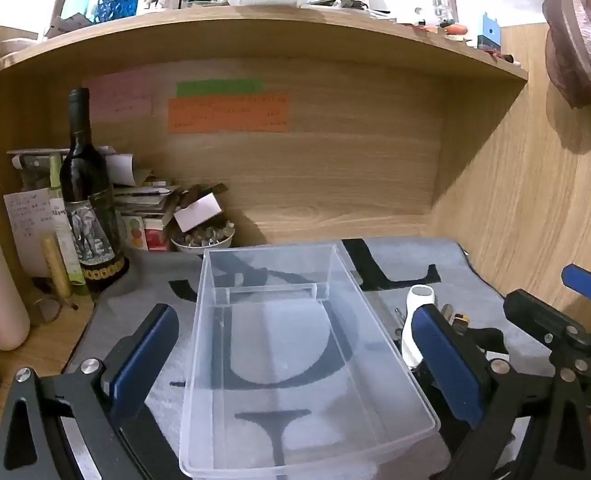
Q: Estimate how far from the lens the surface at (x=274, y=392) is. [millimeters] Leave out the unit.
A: 237
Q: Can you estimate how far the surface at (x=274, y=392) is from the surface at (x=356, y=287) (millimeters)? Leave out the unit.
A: 132
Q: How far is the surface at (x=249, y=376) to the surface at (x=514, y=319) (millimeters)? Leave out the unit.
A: 233
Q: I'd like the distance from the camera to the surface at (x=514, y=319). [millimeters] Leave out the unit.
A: 113
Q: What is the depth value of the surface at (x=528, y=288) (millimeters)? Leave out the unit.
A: 304
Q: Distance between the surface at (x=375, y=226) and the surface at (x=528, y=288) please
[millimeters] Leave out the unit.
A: 329
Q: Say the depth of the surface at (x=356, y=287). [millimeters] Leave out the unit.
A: 277
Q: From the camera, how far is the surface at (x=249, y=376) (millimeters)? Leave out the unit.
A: 252
